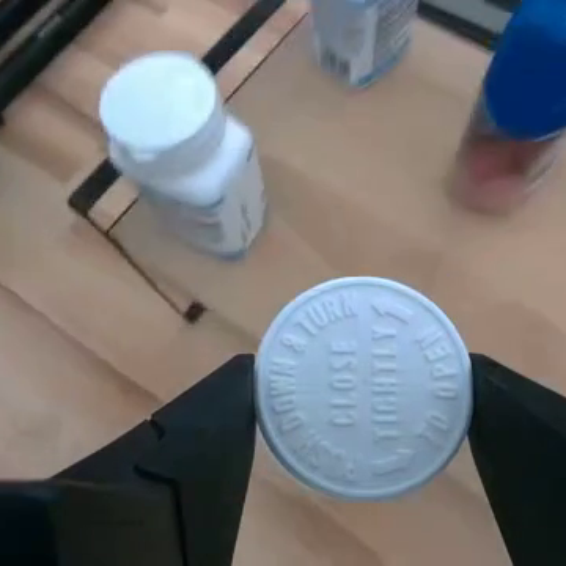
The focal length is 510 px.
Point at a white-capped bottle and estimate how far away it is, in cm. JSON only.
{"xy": [183, 151], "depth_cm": 16.7}
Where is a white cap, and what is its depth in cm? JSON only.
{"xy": [363, 393], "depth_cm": 9.9}
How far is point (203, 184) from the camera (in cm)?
18.2
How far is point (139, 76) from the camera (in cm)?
17.3
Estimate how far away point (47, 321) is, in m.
0.390
